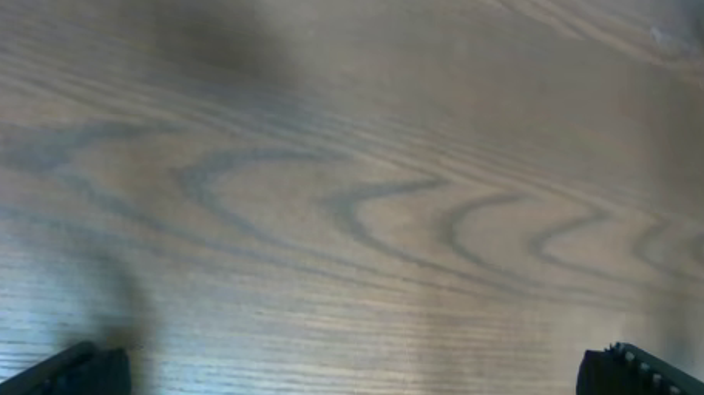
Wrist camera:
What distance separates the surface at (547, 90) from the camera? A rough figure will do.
It's 0.49 meters away.
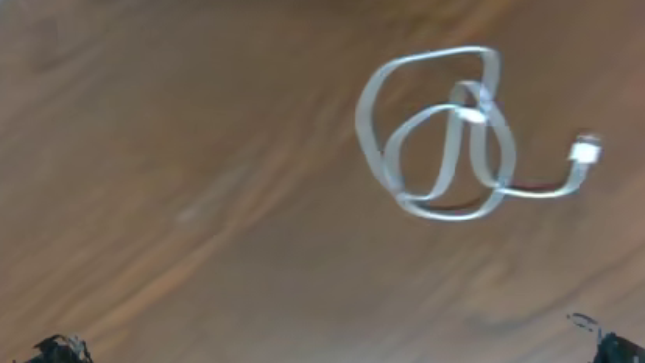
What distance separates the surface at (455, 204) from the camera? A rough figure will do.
It's 0.43 meters away.
